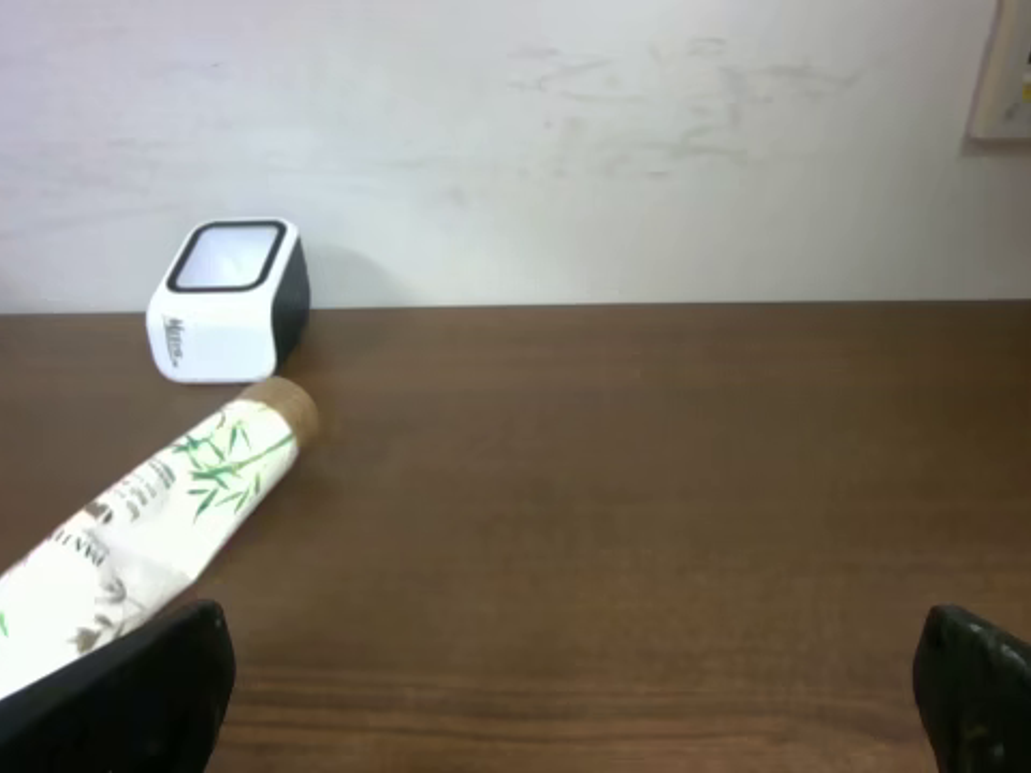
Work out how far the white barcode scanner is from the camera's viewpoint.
49.2cm
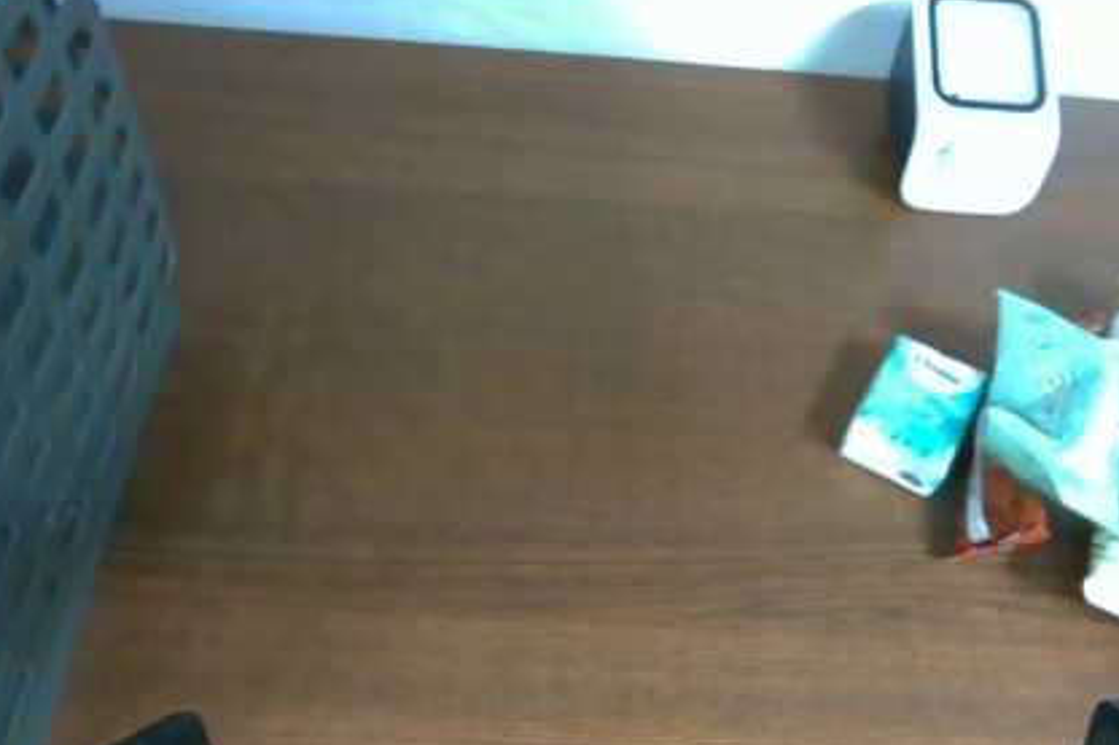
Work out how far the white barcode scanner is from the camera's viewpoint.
52.8cm
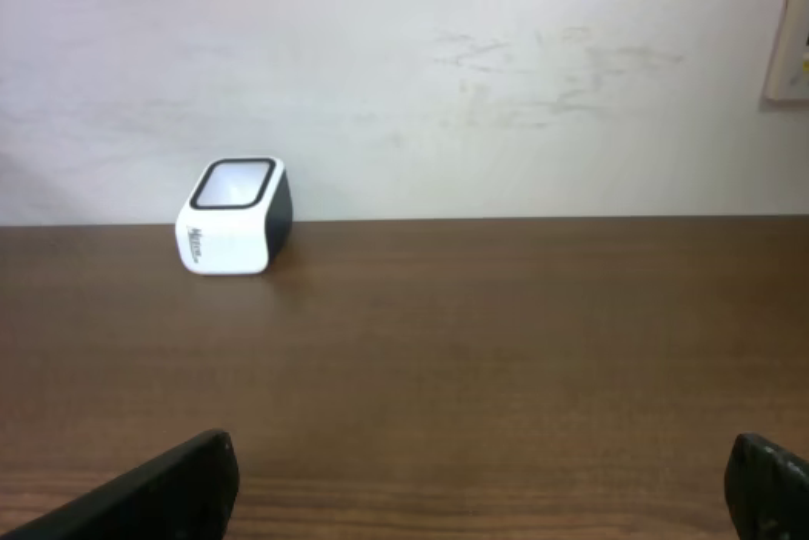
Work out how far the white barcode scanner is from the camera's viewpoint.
49.2cm
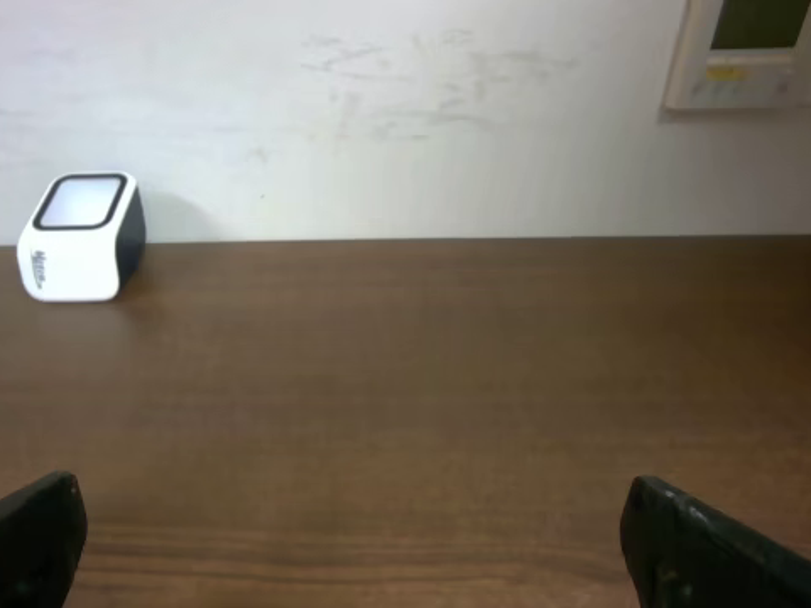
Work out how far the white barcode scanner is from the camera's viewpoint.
49.2cm
